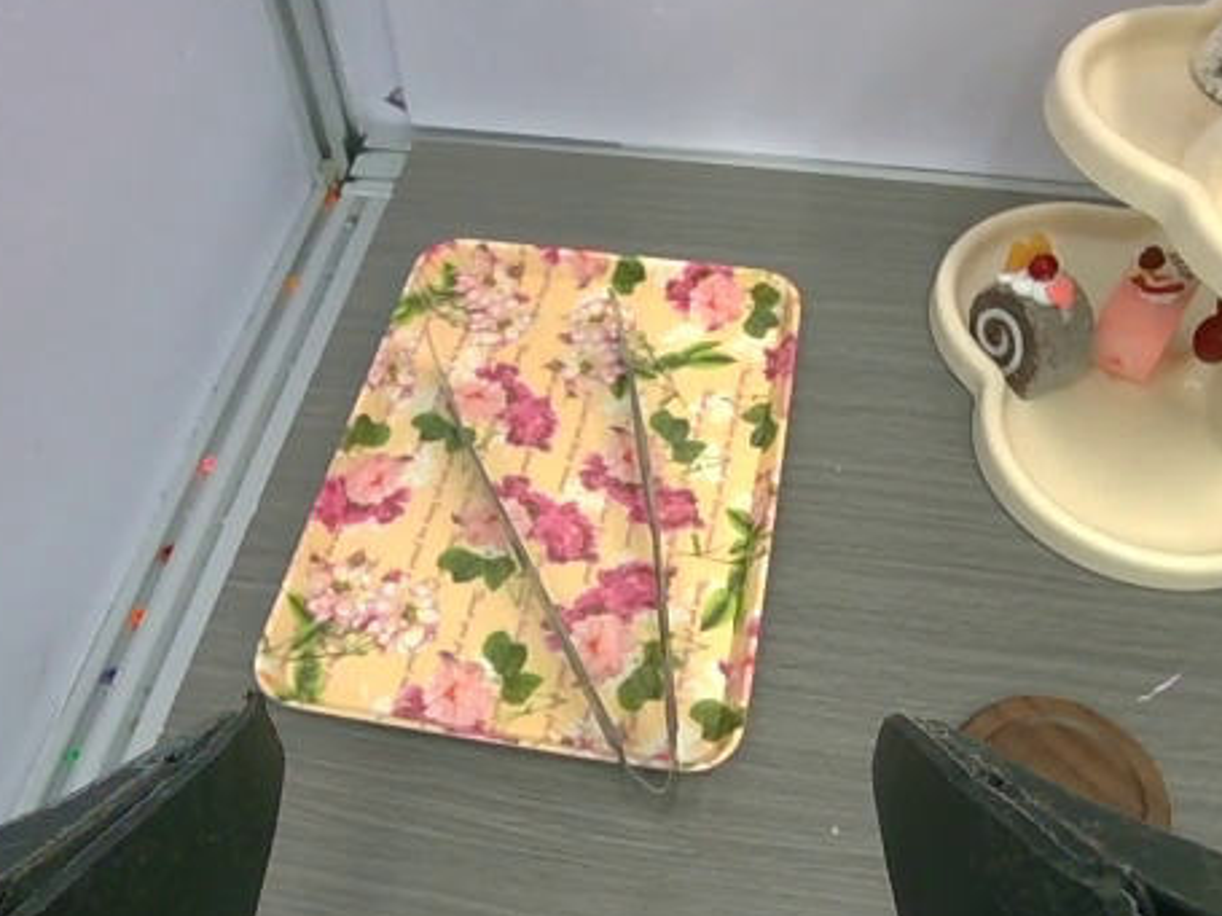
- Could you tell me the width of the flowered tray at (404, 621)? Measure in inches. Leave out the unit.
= 8.5
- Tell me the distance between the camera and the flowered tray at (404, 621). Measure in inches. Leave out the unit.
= 18.8
